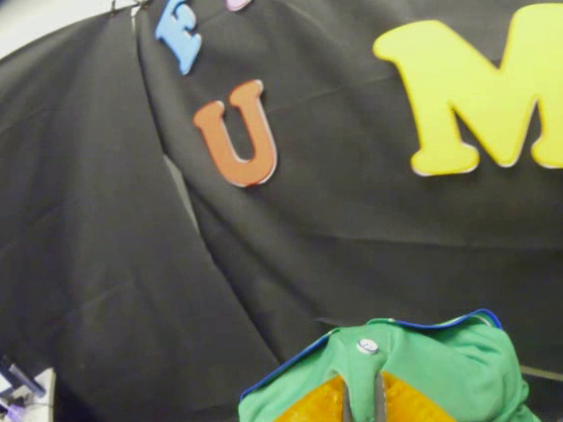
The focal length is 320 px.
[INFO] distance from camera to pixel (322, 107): 24 inches
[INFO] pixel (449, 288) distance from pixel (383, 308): 9 inches
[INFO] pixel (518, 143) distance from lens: 15 inches
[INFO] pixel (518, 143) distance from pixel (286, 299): 35 inches
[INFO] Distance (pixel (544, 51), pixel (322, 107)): 17 inches
